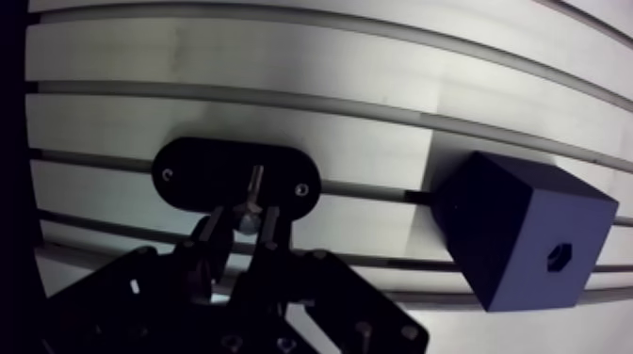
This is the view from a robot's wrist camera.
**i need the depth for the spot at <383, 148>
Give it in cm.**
21.4 centimetres

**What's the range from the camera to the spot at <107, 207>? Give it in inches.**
8.8 inches

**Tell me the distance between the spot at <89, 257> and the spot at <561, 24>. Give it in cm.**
38.1 centimetres

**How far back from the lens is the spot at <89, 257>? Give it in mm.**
233 millimetres

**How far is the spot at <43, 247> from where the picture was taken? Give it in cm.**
23.0 centimetres

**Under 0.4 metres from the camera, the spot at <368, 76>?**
yes

